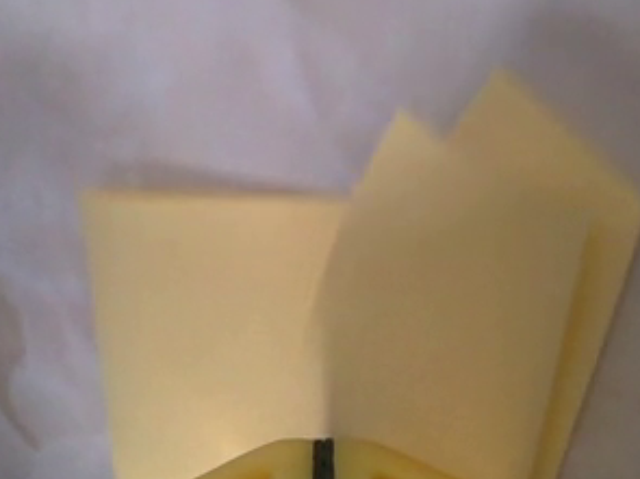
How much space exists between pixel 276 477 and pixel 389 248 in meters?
0.03

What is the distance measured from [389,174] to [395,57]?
0.038 feet

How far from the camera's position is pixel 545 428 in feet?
0.26

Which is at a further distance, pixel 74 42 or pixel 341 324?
pixel 74 42

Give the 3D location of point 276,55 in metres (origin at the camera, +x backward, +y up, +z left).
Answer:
(-0.092, 0.020, 0.005)

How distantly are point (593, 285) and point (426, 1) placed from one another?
30 millimetres

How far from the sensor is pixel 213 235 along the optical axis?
0.10m

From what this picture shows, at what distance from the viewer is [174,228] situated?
0.11m

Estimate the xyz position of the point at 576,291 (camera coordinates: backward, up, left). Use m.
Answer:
(-0.075, -0.004, -0.022)

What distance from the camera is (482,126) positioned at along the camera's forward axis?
77mm

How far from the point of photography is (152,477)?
0.406ft

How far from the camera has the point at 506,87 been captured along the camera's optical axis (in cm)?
7.5

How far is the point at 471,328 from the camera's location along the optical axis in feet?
0.27

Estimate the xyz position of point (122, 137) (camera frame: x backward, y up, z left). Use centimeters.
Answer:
(-11.4, 1.4, 2.6)

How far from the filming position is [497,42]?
0.244ft

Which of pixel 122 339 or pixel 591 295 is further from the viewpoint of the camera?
pixel 122 339

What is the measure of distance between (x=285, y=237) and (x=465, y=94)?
29 mm

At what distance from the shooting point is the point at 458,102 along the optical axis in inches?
3.09

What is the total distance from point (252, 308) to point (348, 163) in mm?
24

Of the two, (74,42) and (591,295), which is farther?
(74,42)
